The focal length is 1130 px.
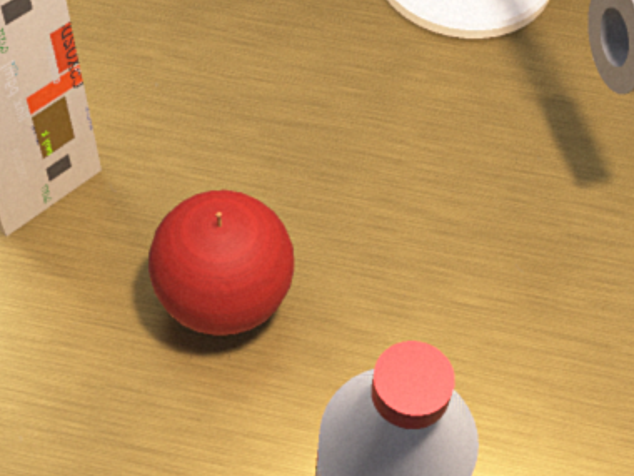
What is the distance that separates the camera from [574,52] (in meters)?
0.76

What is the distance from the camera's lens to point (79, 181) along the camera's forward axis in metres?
0.68

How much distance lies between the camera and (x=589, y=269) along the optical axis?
0.66 meters

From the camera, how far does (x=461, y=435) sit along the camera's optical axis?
17.43 inches

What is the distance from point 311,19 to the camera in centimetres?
76.3

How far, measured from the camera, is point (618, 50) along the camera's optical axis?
2.007ft

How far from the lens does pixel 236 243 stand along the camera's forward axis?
0.58 metres

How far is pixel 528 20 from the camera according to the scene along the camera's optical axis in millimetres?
761

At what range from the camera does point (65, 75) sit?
1.984 feet

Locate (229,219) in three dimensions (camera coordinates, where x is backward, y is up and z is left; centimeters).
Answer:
(-58.5, 0.9, 4.5)

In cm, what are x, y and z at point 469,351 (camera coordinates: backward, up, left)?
(-63.0, -6.4, -8.6)
